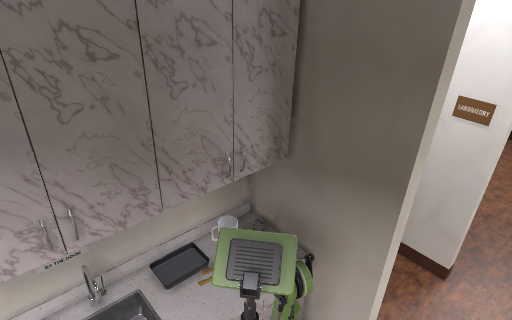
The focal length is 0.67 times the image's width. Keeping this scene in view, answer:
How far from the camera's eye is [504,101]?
2.400 meters

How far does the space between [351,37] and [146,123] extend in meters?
0.933

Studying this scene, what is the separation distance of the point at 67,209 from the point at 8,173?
0.237m

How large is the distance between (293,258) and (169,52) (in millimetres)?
849

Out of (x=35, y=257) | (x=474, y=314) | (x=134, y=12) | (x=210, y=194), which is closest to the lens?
(x=134, y=12)

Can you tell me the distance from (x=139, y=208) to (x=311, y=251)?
1.151 metres

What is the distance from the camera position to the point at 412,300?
299.3cm

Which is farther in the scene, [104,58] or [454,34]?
[454,34]

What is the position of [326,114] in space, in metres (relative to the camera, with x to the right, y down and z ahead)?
(0.352, -0.227, 1.722)

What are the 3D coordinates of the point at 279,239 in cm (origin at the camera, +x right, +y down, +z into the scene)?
(7.6, 25.7, 111.5)

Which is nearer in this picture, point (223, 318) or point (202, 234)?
point (223, 318)

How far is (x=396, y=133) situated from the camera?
1467 mm

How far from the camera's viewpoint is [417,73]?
132.3 centimetres

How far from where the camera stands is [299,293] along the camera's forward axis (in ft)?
3.717

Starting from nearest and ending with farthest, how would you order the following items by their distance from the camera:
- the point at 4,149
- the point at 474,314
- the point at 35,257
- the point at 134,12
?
the point at 4,149 < the point at 134,12 < the point at 35,257 < the point at 474,314

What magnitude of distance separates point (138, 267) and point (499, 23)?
2781 millimetres

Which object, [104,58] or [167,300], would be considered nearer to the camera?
[104,58]

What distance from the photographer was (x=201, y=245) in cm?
220.7

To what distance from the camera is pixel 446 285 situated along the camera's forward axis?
3146 mm

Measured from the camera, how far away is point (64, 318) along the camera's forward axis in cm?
173.2

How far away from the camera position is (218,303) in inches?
72.20

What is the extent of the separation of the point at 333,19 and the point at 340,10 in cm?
5.0

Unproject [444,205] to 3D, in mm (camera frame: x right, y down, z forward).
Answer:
(1620, 391, 2962)
